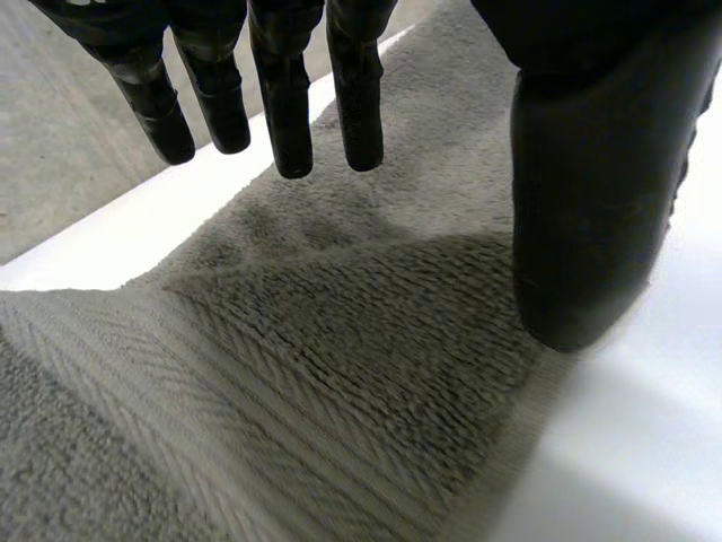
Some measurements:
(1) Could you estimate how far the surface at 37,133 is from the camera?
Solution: approx. 21.8 in
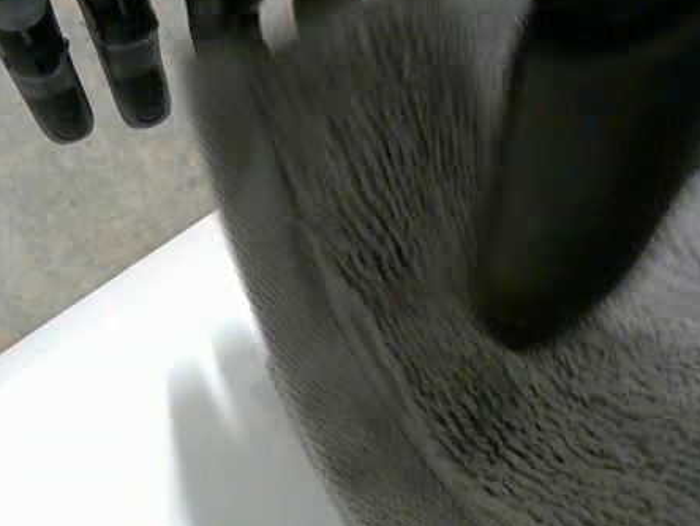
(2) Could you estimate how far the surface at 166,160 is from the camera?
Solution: approx. 20.0 in
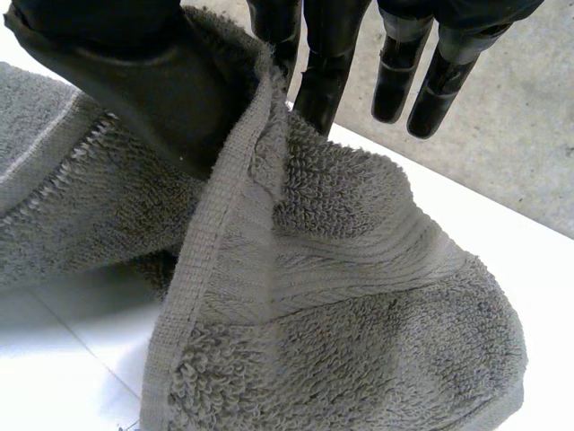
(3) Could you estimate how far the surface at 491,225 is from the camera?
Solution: approx. 19.1 in
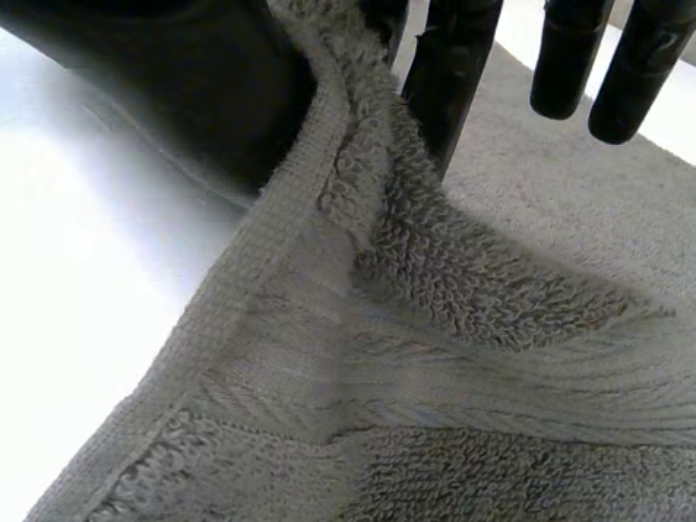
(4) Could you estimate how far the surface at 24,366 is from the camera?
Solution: approx. 11.0 in
